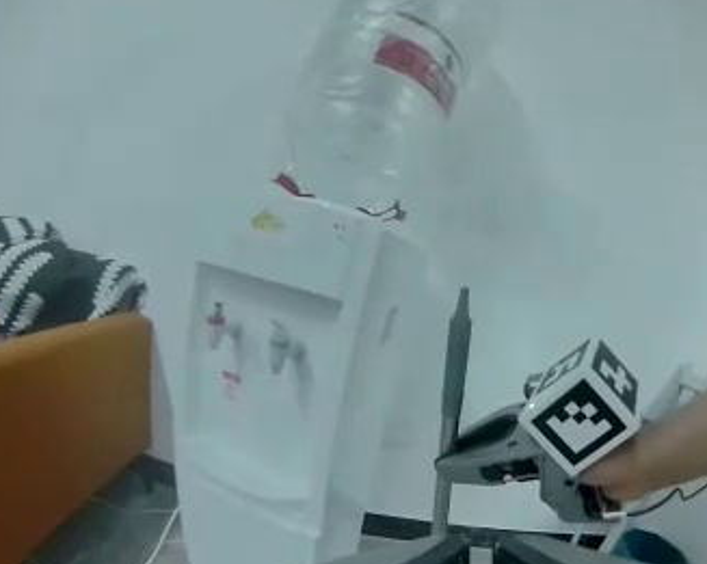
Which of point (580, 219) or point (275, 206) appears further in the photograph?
point (580, 219)

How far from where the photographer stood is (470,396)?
78.4 centimetres

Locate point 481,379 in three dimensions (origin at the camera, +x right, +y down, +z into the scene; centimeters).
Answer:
(32.4, 24.9, 77.8)

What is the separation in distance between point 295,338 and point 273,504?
256mm

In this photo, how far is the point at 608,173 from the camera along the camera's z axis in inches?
28.05

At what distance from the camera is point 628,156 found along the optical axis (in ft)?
2.301

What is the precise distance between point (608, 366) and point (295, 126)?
524 mm

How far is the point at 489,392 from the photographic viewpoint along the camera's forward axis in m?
0.775

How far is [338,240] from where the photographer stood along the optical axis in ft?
1.376

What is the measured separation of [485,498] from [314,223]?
91.0 centimetres

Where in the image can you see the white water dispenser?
(288, 403)

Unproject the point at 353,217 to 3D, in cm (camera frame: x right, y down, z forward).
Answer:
(-0.1, -7.9, 41.8)

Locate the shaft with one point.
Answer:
(455, 368)

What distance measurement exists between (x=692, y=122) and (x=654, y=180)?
0.288 meters

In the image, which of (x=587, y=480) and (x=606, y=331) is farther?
(x=606, y=331)

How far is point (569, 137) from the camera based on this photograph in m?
0.728

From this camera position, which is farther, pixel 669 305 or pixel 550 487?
pixel 669 305

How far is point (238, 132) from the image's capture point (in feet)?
2.781

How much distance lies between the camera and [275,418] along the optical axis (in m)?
0.477
